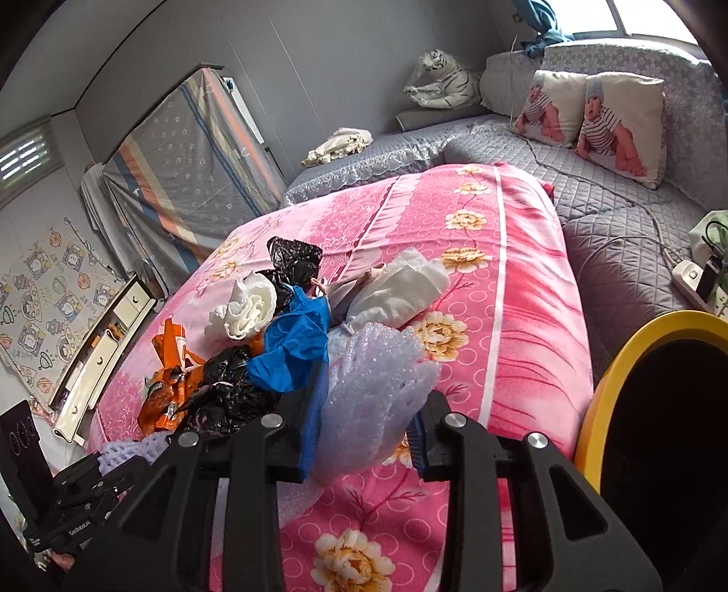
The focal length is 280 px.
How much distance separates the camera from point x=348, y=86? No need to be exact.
Point x=348, y=86 sits about 6 ft away.
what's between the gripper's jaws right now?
a piece of clear, crinkly bubble wrap or plastic is between the jaws.
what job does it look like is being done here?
it looks like rubbish is being picked up and put in a bin.
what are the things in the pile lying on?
a pink floral cloth
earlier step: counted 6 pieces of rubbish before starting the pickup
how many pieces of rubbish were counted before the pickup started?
6 pieces of rubbish were counted before starting.
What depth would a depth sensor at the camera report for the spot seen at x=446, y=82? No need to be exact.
Approximately 5 ft.
